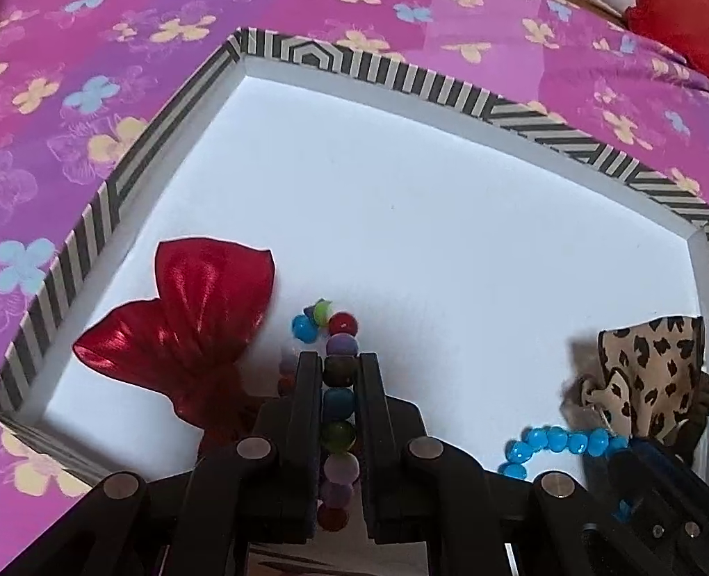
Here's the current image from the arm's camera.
The camera is separated from pixel <307, 267> by 182mm.
The camera's distance to pixel <70, 272> comes out to 134mm.
As the crow flies, pixel <643, 248> to pixel <236, 253> is 236mm.
From the viewpoint of this photo, pixel <226, 347> is 143mm away.
The camera sees pixel <98, 101> at a depth of 215mm.
